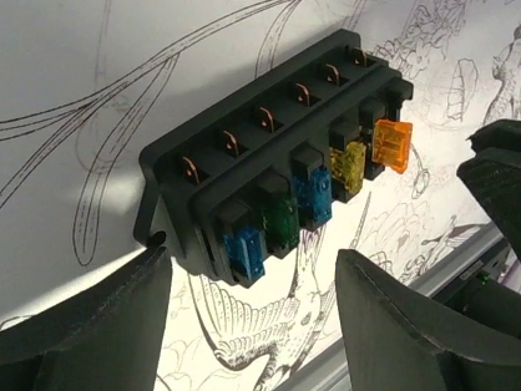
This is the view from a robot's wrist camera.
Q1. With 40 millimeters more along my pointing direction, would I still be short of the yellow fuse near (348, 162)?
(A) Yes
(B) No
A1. B

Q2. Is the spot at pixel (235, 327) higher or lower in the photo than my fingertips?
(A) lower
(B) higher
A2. A

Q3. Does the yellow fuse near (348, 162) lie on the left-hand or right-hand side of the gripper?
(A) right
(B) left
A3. A

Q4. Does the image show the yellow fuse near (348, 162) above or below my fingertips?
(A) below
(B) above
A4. B

